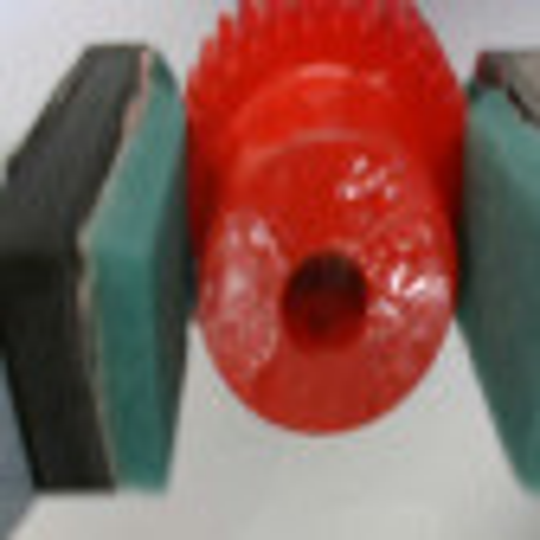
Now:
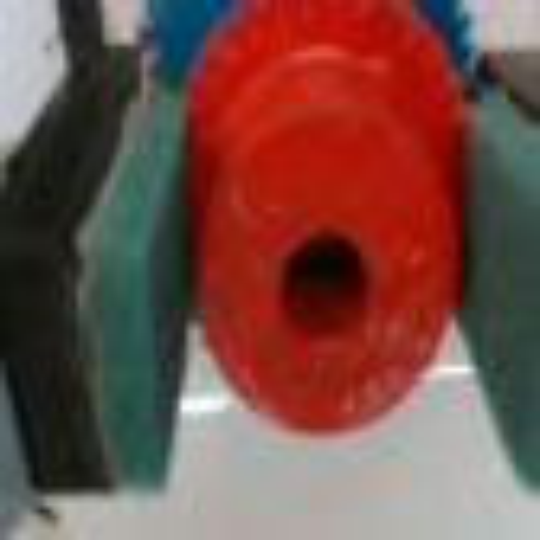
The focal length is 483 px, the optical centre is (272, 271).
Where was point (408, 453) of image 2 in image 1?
[442, 479]
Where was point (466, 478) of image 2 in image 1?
[495, 498]
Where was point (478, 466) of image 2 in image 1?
[507, 486]
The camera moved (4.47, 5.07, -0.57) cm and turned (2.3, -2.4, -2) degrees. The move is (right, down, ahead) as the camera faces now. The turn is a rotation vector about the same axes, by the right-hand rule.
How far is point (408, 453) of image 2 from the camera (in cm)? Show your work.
Match in image 1: (442, 479)
Lens distortion: too large to triangulate
Depth ≈ 37.9 cm
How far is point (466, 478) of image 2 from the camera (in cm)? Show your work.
Match in image 1: (495, 498)
Lens distortion: too large to triangulate
Depth ≈ 38.4 cm
